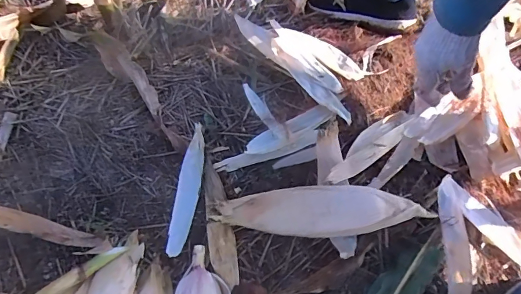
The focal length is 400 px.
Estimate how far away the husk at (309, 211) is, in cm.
58.1
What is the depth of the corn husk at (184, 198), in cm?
62.8
